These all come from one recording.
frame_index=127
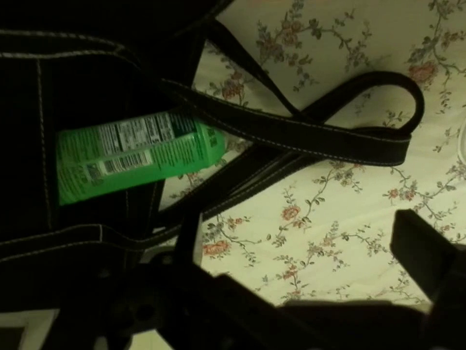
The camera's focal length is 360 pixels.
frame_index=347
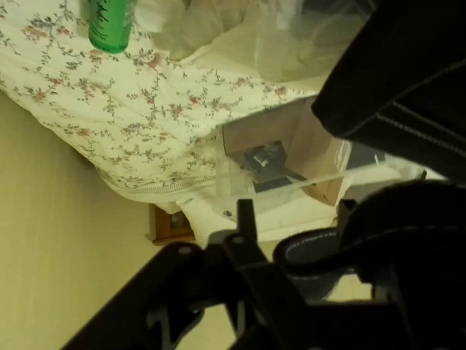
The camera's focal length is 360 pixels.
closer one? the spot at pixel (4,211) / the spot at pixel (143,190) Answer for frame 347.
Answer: The spot at pixel (4,211).
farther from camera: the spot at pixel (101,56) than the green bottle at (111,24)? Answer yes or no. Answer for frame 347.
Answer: Yes.
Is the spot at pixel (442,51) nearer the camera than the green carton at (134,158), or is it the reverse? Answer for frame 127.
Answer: The green carton at (134,158).
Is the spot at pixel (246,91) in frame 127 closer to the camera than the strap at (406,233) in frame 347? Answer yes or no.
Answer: No.
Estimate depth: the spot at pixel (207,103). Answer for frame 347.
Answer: About 36.2 inches.
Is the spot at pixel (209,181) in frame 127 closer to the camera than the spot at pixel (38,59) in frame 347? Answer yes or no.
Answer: Yes.
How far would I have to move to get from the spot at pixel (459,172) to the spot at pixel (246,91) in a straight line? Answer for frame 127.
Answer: About 14.3 inches.
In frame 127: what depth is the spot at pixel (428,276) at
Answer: About 5.3 inches.
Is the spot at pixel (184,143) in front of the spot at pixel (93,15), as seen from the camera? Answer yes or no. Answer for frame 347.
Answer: No.
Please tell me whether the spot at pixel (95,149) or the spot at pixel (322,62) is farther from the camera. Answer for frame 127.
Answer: The spot at pixel (322,62).
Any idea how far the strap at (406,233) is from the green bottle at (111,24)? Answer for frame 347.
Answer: About 23.7 inches.
